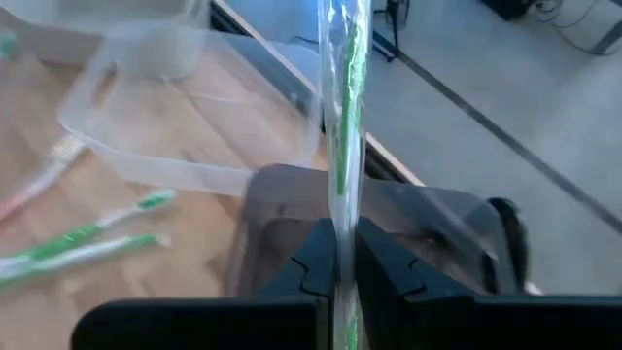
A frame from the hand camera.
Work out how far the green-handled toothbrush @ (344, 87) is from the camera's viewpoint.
10.5 cm
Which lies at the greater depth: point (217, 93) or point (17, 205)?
Point (217, 93)
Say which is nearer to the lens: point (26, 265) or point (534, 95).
Point (26, 265)
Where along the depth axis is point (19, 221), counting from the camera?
26.3 cm
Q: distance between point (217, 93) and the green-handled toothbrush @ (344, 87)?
29.7 cm
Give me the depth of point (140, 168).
27.0 cm
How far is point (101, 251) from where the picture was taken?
25.6 cm
